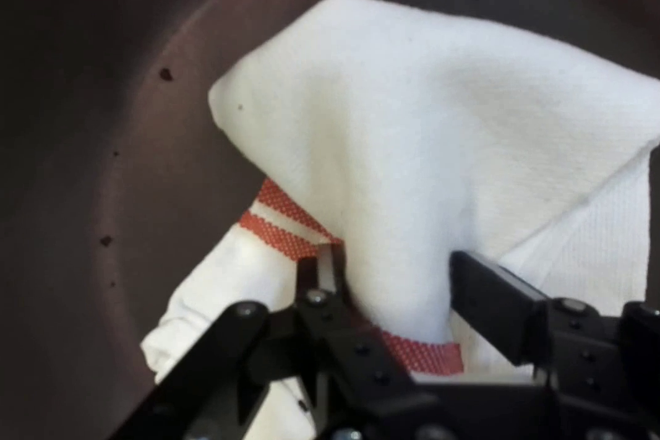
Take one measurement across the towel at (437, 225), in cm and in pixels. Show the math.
Real size ≈ 13.1 cm
Endpoints: (263, 188), (647, 270)
Apparent size = √((647 − 263)² + (270 − 188)²) = 393 px
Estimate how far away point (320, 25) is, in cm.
13.6
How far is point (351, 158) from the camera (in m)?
0.14
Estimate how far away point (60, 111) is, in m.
0.16
